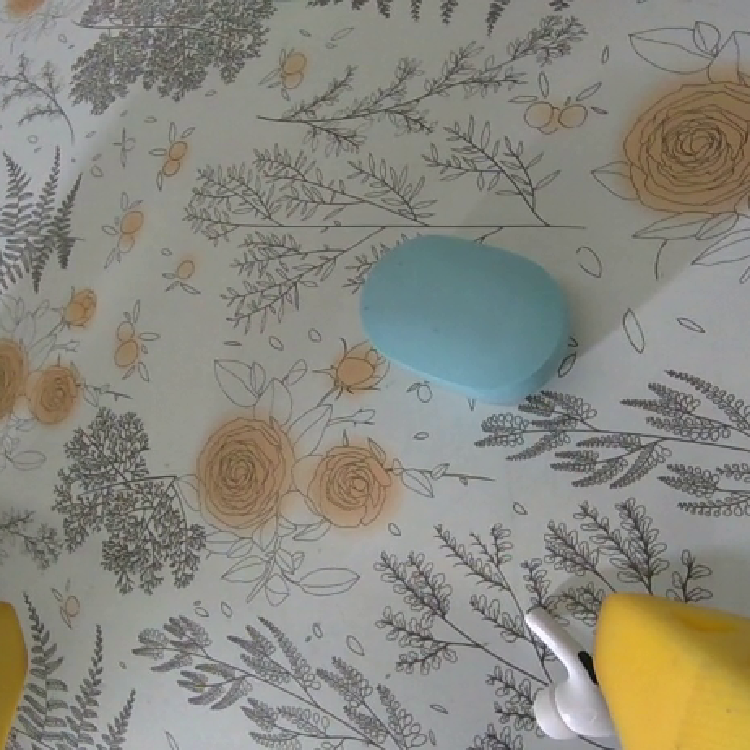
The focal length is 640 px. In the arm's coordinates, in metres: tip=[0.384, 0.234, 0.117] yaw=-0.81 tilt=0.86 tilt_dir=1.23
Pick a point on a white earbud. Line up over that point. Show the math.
White earbud: pixel (568, 706)
Going straight down, the gripper lands at: (472, 609)
Error right in the image ≈ 0.025 m
Error up in the image ≈ -0.022 m
Image right, in the arm's axes = (cos(yaw), sin(yaw)) = (cos(-0.81), sin(-0.81)) = (0.689, -0.724)
Image up, in the arm's axes = (-sin(yaw), cos(yaw)) = (0.724, 0.689)
Move = error right × image right + error up × image up = 0.025 × (0.689, -0.724) + (-0.022) × (0.724, 0.689) = (0.001, -0.033) m
Goal = tip + move = (0.384, 0.234) + (0.001, -0.033) = (0.385, 0.201) m
Length of the move = √(0.001² + (-0.033)²) = 0.033 m
Lined up before the move (within 0.02 m)? 0.033 ≥ 0.02, so no
